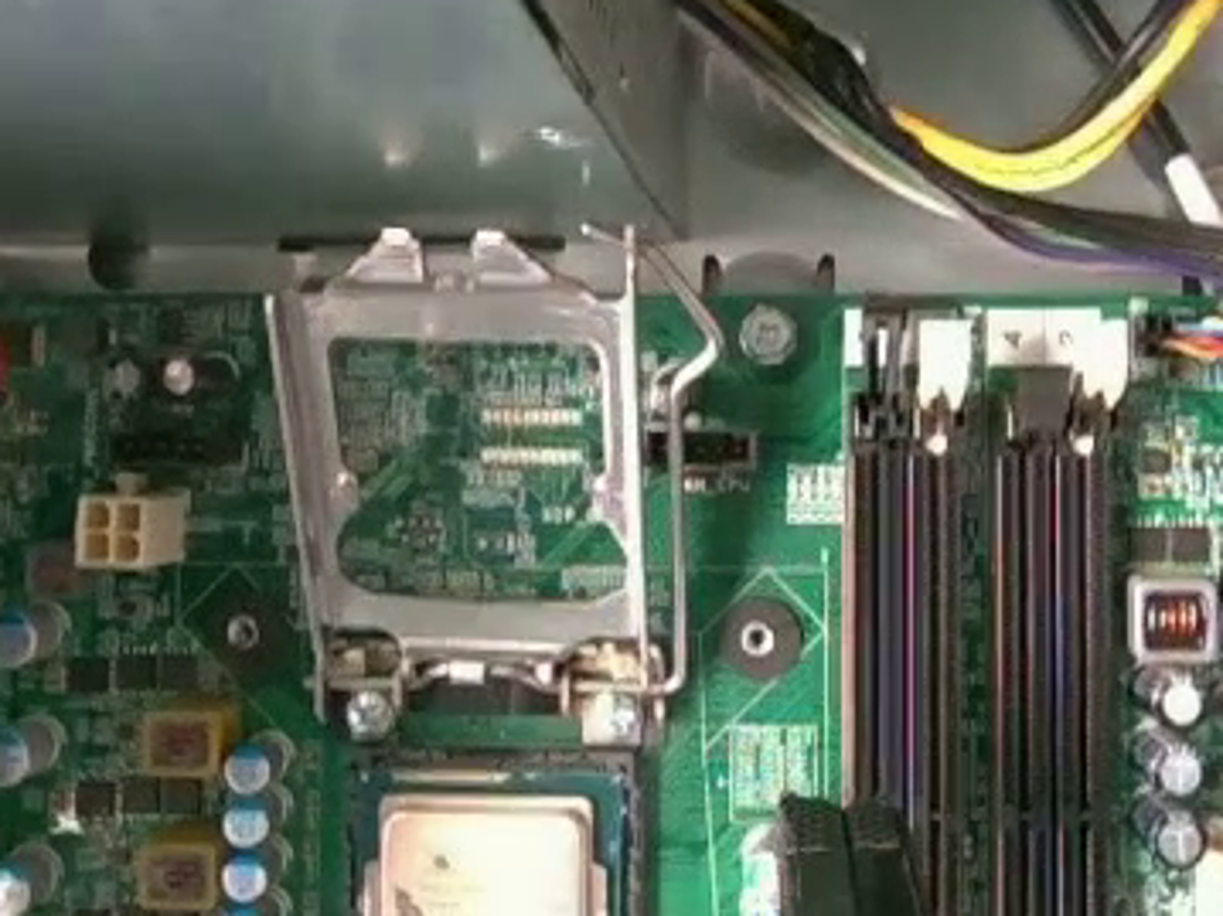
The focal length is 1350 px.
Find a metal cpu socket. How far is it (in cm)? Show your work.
Pixel: (482, 883)
Edge pixels: (373, 905), (608, 891)
Size in pixels = √((608 - 373)² + (905 - 891)²) = 235 px
Physical size ≈ 3.3 cm
Depth = focal length · physical size / size in pixels = 1350 · 3.3 / 235 = 19.0 cm
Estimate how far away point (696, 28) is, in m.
0.187
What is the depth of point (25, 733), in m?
0.190
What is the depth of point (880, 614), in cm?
18.8
